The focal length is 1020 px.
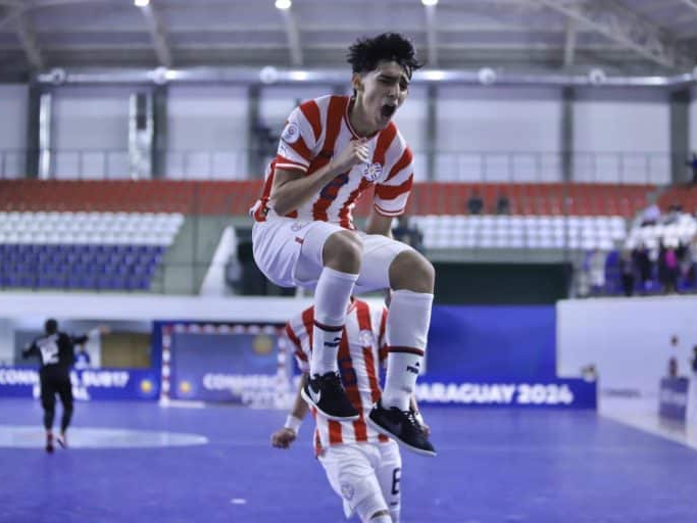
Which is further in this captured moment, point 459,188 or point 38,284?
point 459,188

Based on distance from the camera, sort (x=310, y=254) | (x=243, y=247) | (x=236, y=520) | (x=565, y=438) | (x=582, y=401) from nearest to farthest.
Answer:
(x=310, y=254), (x=236, y=520), (x=565, y=438), (x=582, y=401), (x=243, y=247)

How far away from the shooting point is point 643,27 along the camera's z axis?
1294 inches

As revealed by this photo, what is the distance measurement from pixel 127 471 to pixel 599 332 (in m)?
16.7

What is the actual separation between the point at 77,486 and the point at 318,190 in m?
7.20

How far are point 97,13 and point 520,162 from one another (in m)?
15.1

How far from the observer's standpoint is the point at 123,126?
3604cm

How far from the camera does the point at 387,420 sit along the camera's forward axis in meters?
4.57

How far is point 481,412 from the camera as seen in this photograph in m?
23.5

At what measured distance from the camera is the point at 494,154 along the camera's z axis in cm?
3471

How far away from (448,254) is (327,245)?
24.1 metres

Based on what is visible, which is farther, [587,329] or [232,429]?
[587,329]

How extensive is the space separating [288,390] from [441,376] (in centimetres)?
385

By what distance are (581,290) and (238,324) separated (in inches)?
363

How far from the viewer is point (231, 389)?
2585 cm

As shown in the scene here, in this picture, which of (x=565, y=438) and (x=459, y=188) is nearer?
(x=565, y=438)

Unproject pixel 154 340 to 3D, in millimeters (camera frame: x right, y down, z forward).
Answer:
(-5073, 2069, 26617)

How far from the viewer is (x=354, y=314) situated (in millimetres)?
6180

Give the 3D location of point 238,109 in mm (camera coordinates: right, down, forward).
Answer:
(-3888, -5346, 35881)

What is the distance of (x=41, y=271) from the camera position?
90.0 ft

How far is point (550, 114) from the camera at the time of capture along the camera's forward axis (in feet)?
116

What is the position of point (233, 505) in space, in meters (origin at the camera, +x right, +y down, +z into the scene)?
(-1.08, 2.27, 9.49)

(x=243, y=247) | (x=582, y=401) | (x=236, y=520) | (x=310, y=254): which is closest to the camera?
(x=310, y=254)
